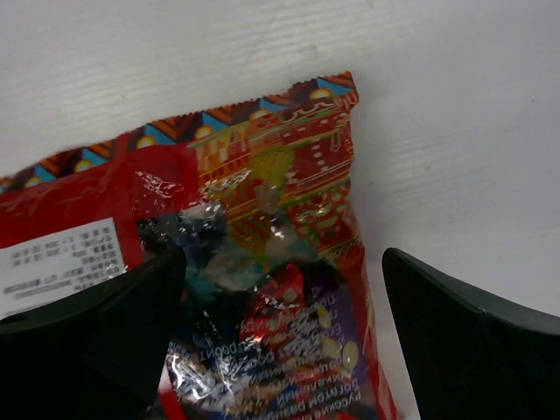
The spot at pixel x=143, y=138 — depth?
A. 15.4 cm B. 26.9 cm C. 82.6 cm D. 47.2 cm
A
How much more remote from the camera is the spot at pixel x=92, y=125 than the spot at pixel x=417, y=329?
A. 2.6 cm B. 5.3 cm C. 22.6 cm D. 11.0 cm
B
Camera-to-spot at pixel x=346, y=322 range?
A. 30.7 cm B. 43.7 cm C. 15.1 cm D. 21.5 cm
C
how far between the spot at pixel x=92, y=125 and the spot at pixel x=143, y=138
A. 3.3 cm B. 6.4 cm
A
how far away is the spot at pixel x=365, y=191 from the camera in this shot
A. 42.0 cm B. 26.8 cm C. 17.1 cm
C
